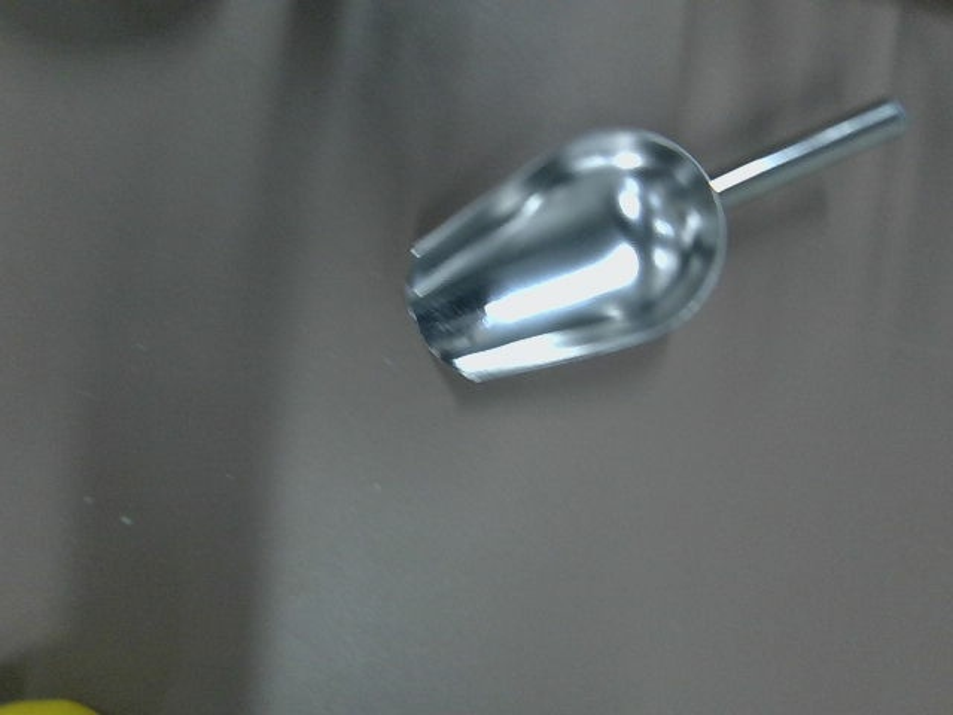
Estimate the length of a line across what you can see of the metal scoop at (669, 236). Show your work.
Physical span ≈ 9.0 cm
Edge pixels: (608, 129), (705, 298)
Span in pixels = √((705 - 608)² + (298 - 129)²) = 195 px
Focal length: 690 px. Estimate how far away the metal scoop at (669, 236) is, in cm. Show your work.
Depth = focal length · physical span / span in pixels = 690 · 9.0 / 195 = 31.8 cm
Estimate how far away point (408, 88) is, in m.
0.339
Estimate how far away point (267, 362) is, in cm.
33.3
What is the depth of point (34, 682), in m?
0.322
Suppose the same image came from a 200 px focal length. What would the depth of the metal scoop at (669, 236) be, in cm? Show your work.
Depth = focal length · physical span / span in pixels = 200 · 9.0 / 195 = 9.2 cm
